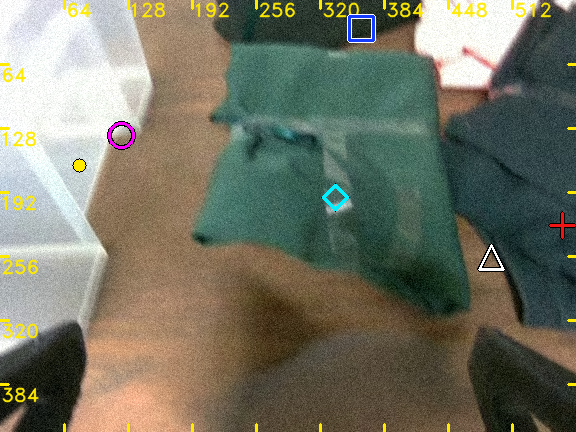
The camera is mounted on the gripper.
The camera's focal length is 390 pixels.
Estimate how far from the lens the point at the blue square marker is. roughly 12.8 inches
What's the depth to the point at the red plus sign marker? roughly 7.8 inches
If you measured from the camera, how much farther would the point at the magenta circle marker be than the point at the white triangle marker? roughly 2.9 inches
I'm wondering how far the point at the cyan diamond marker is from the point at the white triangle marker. roughly 3.8 inches
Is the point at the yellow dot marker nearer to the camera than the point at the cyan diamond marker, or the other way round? the point at the cyan diamond marker
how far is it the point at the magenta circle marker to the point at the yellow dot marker roughly 1.7 inches
